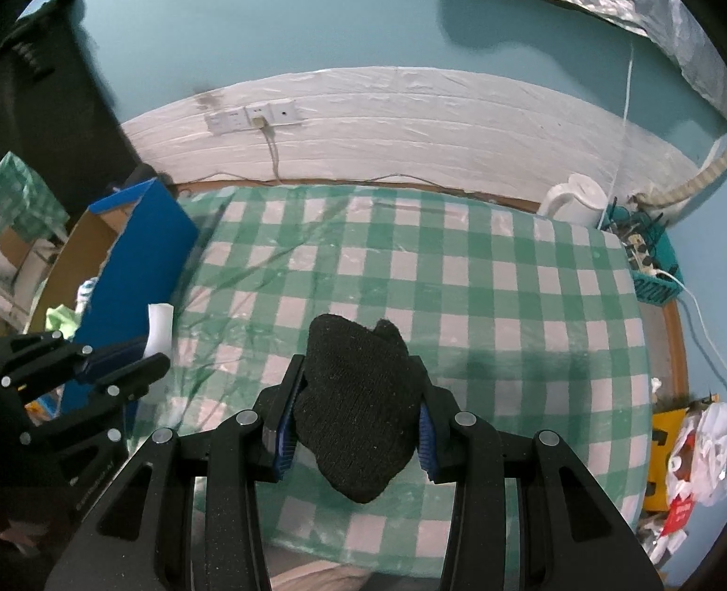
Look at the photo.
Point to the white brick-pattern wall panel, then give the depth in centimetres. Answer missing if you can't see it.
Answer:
(415, 128), 66.8 cm
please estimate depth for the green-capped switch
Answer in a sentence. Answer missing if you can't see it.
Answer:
missing
